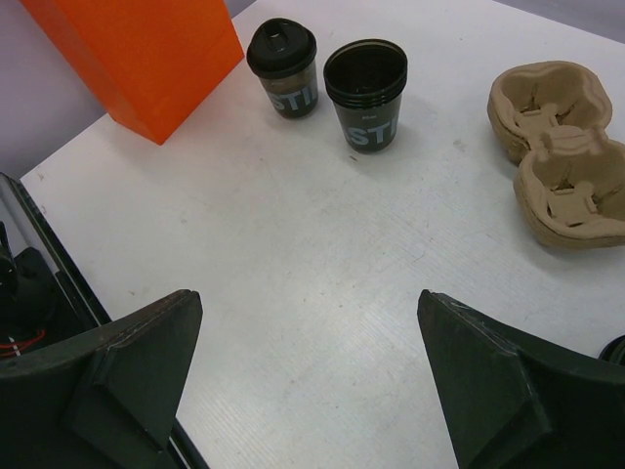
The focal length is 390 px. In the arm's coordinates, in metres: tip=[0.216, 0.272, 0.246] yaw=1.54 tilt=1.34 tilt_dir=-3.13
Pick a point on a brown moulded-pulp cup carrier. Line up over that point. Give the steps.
Brown moulded-pulp cup carrier: at (550, 107)
Where the gripper would land: (356, 369)
Gap right in the picture ~ 0.239 m
Gap up in the picture ~ 0.275 m
Picture right, in the arm's axes = (cos(yaw), sin(yaw)) = (cos(1.54), sin(1.54)) = (0.031, 1.000)
Picture up, in the arm's axes = (-sin(yaw), cos(yaw)) = (-1.000, 0.031)
Move = gap right * picture right + gap up * picture up = 0.239 * (0.031, 1.000) + 0.275 * (-1.000, 0.031) = (-0.268, 0.248) m
Goal = tip + move = (0.216, 0.272) + (-0.268, 0.248) = (-0.052, 0.520) m
Distance to move = sqrt((-0.268)**2 + 0.248**2) = 0.365 m
Already lined up (within 0.02 m)? 0.365 >= 0.02, so no
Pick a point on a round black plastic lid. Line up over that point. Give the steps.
Round black plastic lid: at (283, 48)
Where the gripper would land: (356, 369)
Gap right in the picture ~ -0.060 m
Gap up in the picture ~ 0.351 m
Picture right, in the arm's axes = (cos(yaw), sin(yaw)) = (cos(1.54), sin(1.54)) = (0.031, 1.000)
Picture up, in the arm's axes = (-sin(yaw), cos(yaw)) = (-1.000, 0.031)
Move = gap right * picture right + gap up * picture up = -0.060 * (0.031, 1.000) + 0.351 * (-1.000, 0.031) = (-0.353, -0.049) m
Goal = tip + move = (0.216, 0.272) + (-0.353, -0.049) = (-0.137, 0.223) m
Distance to move = sqrt((-0.353)**2 + (-0.049)**2) = 0.356 m
Already lined up (within 0.02 m)? 0.356 >= 0.02, so no
